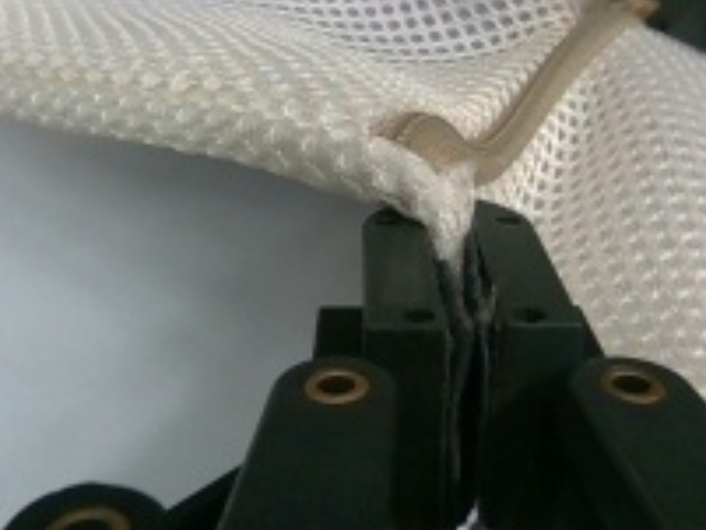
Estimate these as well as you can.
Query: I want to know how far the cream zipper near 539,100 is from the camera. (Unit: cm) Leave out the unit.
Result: 15.9
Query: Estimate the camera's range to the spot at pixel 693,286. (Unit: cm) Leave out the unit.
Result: 12.1
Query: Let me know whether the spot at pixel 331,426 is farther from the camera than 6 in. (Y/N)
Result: N
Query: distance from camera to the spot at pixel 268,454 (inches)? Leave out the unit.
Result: 2.5
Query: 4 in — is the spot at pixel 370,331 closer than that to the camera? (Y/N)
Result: Y
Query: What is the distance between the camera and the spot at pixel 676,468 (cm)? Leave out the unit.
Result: 6.1
